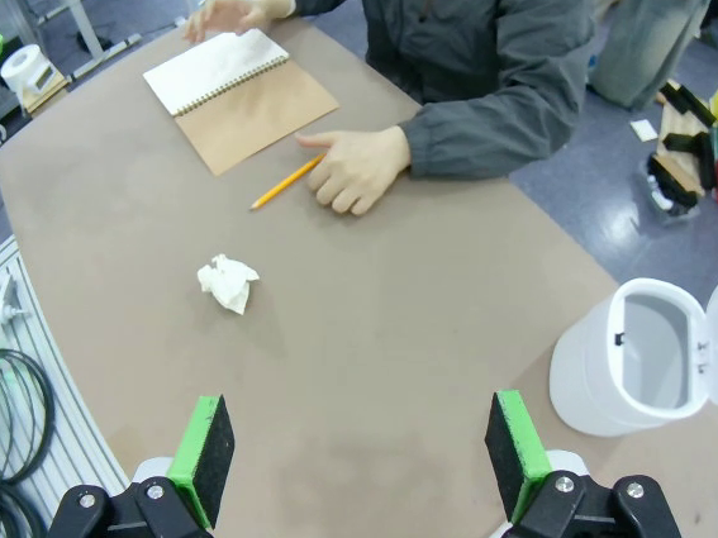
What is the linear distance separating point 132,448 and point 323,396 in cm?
22.4

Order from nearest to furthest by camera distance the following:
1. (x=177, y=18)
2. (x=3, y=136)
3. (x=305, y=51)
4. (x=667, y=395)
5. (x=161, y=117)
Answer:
(x=667, y=395) → (x=161, y=117) → (x=305, y=51) → (x=3, y=136) → (x=177, y=18)

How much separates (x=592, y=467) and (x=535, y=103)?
447 millimetres

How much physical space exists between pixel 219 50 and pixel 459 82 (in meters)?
0.40

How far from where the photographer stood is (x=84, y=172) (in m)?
0.59

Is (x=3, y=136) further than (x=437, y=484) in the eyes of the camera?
Yes

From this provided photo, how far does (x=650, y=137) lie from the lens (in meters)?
1.83

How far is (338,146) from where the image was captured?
1.771 ft

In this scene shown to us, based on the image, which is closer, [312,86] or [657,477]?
[657,477]

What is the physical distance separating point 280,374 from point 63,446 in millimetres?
405

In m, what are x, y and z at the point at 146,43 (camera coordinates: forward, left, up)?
(2.081, 1.142, 1.208)

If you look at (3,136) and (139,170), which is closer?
(139,170)

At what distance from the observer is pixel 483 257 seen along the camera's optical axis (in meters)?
0.54

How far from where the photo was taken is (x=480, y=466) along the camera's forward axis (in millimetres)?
437

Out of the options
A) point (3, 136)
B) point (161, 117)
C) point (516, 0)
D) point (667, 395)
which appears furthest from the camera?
point (3, 136)

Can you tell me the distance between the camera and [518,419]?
0.11 metres

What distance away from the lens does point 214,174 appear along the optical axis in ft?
1.93

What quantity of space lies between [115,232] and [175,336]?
6.96 inches

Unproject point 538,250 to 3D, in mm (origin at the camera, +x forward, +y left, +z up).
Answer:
(544, -224, 24)

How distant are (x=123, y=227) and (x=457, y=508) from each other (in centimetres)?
52.6

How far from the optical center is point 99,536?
0.07 metres

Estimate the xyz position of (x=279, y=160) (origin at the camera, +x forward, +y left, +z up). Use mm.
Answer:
(598, 107, 145)

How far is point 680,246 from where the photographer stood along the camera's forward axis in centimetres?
159.6
